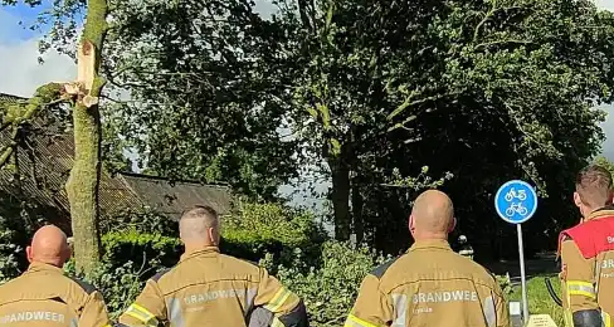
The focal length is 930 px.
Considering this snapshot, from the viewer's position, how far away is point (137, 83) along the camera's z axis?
21618 mm

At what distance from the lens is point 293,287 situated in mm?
19198

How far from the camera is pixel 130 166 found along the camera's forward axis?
2423 centimetres

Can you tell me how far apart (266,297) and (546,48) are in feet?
60.2

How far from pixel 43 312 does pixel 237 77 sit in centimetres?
1763

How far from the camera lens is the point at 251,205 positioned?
27.7 m

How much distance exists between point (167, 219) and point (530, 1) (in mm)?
10247

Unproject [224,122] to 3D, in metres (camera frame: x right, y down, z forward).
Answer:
(-1.95, -0.99, 22.55)

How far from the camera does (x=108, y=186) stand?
2077 centimetres

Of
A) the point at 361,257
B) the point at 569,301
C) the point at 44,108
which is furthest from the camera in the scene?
the point at 361,257

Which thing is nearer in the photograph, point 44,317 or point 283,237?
point 44,317

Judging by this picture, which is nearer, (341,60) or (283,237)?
(341,60)

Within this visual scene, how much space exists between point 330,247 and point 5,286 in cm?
1646

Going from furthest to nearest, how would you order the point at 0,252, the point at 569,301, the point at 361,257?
the point at 361,257
the point at 0,252
the point at 569,301

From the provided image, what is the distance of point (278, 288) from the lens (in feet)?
16.1

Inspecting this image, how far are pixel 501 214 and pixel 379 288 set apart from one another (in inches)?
460

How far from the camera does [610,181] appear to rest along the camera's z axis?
4.40 m

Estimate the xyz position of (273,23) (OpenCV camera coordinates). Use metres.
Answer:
(-0.80, -3.46, 23.02)

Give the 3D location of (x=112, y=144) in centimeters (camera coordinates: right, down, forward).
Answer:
(-436, -44, 2145)

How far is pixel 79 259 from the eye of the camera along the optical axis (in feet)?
46.3

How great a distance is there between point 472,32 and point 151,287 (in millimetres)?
18945

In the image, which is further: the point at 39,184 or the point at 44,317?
the point at 39,184

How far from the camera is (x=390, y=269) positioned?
4.11 meters
